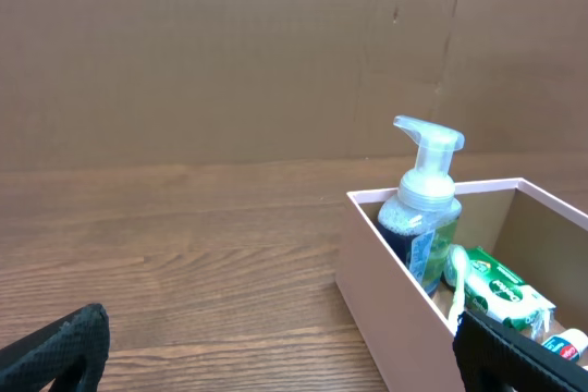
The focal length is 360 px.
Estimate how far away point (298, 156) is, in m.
0.64
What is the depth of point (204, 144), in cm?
59.6
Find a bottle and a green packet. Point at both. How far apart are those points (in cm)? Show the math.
Bottle: pixel (419, 212), depth ≈ 27.8 cm
Green packet: pixel (499, 294), depth ≈ 31.2 cm
Offset across the image ≈ 11.2 cm
Depth offset = 31.2 − 27.8 = 3.4 cm
Distance = √(offset across the image² + depth offset²) = √(11.2² + 3.4²) = 11.7 cm
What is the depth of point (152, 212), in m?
0.47
